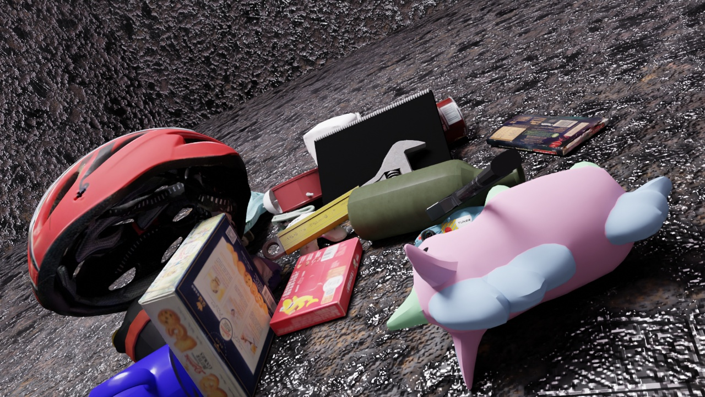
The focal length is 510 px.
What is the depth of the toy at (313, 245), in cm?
73.3
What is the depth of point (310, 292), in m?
0.587
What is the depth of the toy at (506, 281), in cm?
39.6
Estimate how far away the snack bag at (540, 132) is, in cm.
67.4
